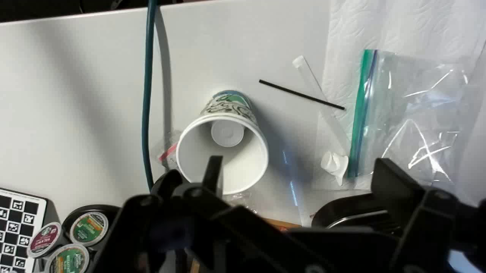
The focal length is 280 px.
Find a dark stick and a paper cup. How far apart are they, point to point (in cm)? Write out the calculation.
Dark stick: pixel (270, 84), depth ≈ 36.1 cm
Paper cup: pixel (228, 107), depth ≈ 29.1 cm
Gap across the image ≈ 6.3 cm
Depth gap = 36.1 - 29.1 = 7.0 cm
Total distance = √(gap across the image² + depth gap²) = √(6.3² + 7.0²) = 9.4 cm
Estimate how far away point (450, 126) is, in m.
0.384
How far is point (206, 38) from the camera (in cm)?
33.5
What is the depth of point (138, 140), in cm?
40.5
